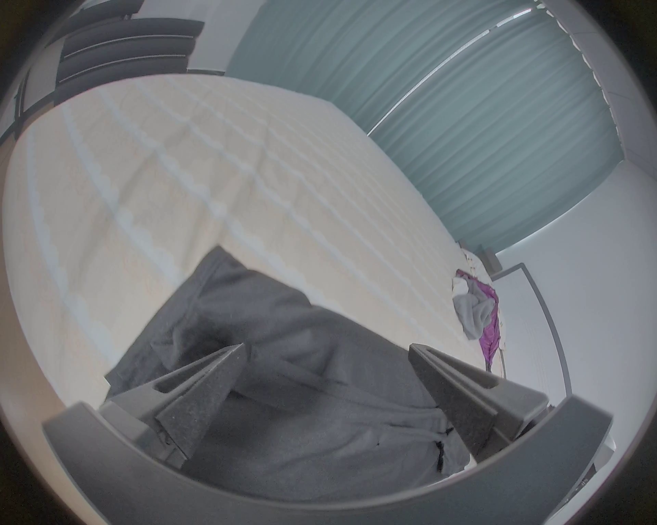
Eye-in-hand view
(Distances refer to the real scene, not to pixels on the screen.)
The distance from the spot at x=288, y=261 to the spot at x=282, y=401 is 5.3in.
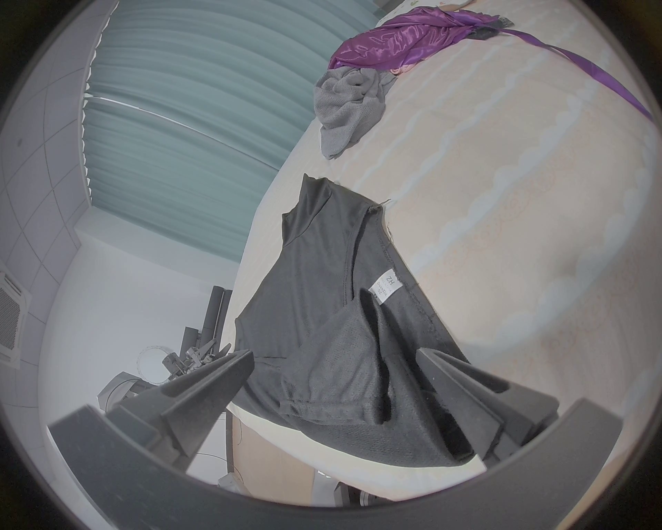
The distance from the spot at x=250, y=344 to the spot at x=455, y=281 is 17.2in.
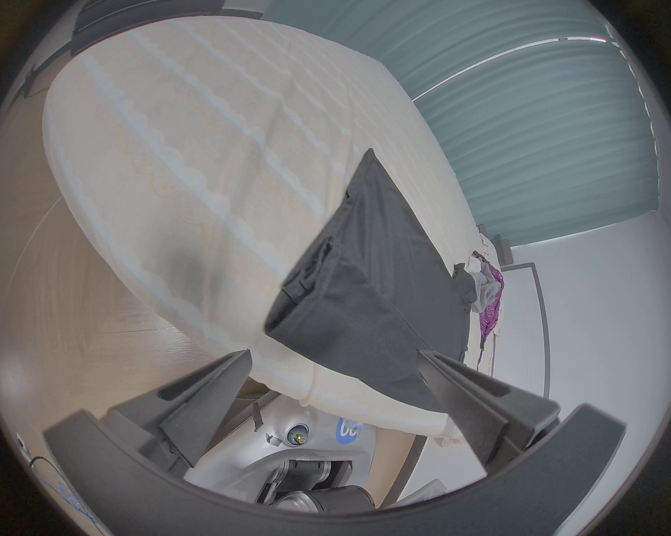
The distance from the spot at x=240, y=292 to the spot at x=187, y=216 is 2.7in.
